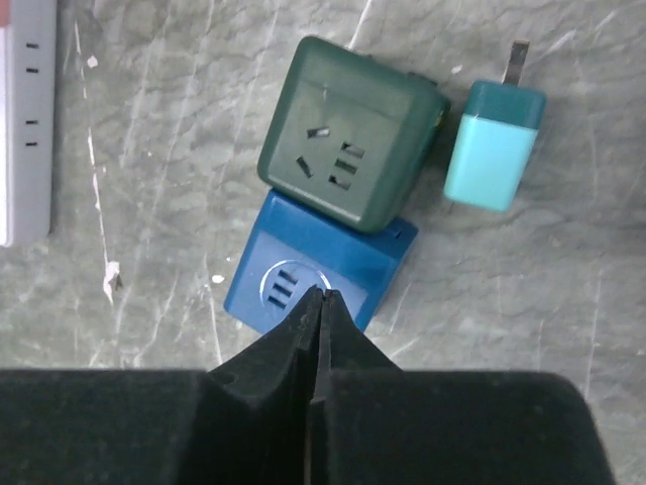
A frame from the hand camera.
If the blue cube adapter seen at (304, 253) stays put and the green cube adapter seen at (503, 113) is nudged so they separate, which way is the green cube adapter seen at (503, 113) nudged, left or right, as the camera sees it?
Right

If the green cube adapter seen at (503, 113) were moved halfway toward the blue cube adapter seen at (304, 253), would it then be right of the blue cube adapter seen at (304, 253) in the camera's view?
Yes

